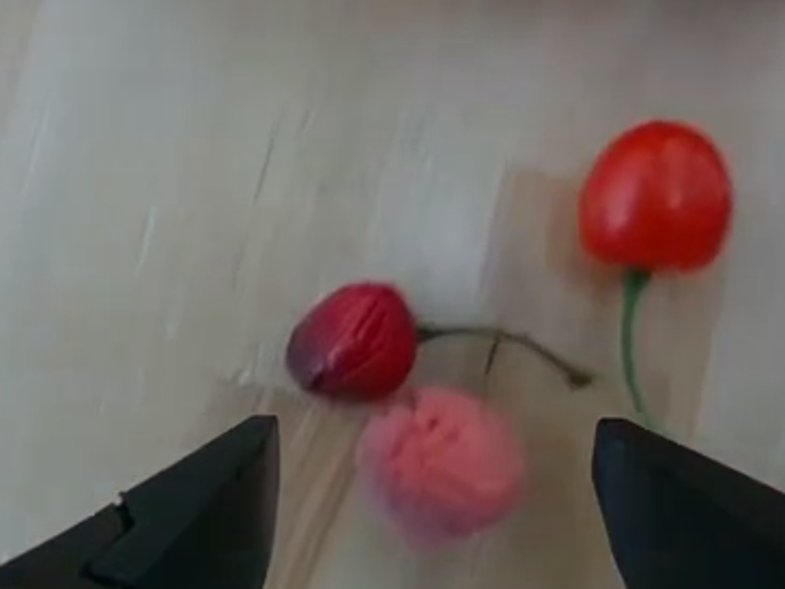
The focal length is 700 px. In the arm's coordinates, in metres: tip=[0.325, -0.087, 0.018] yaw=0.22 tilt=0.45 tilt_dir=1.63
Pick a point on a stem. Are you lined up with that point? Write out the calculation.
Stem: at (577, 379)
Where the gripper would land: (440, 446)
Error right in the image ≈ 0.027 m
Error up in the image ≈ 0.010 m
Image right, in the arm's axes = (cos(yaw), sin(yaw)) = (cos(0.22), sin(0.22)) = (0.976, 0.218)
Image up, in the arm's axes = (-sin(yaw), cos(yaw)) = (-0.218, 0.976)
Move = error right * image right + error up * image up = 0.027 * (0.976, 0.218) + 0.010 * (-0.218, 0.976) = (0.024, 0.016) m
Target = tip + move = (0.325, -0.087) + (0.024, 0.016) = (0.349, -0.071) m
Distance to move = sqrt(0.024^2 + 0.016^2) = 0.029 m
Lined up (within 0.02 m)? 0.029 >= 0.02, so no
